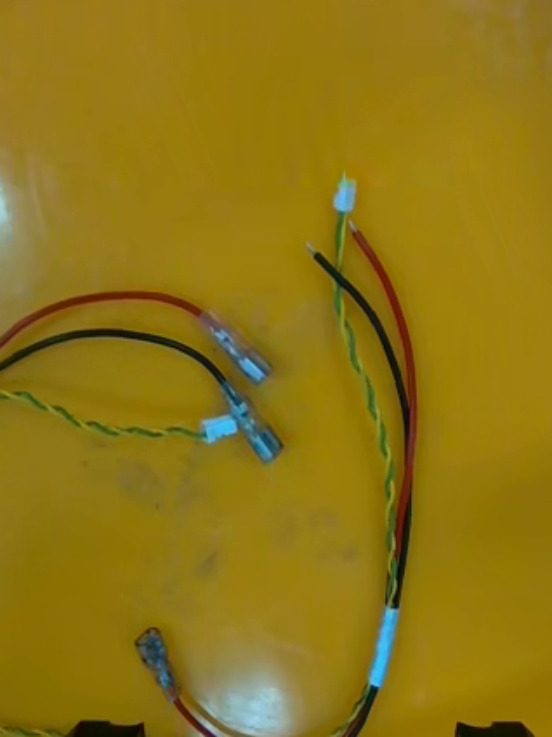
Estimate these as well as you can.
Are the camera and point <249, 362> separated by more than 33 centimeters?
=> No
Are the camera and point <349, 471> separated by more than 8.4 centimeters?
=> Yes
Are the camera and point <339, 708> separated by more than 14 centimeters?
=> Yes
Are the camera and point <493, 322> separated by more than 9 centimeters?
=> Yes
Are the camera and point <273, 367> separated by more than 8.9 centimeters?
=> Yes
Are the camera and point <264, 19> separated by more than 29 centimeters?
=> No
